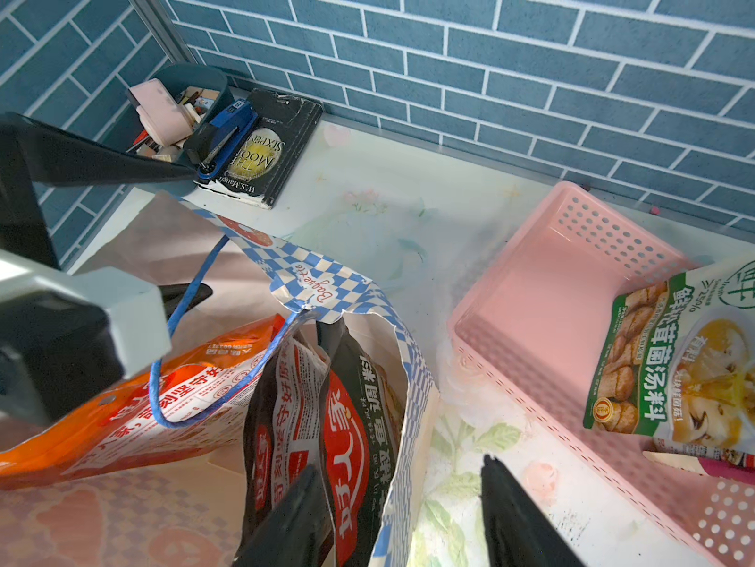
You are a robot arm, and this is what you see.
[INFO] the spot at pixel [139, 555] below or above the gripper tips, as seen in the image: below
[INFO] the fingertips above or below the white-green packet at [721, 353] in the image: below
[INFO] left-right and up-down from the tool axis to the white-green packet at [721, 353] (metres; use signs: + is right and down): [0.279, 0.076]
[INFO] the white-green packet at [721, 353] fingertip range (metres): 0.332
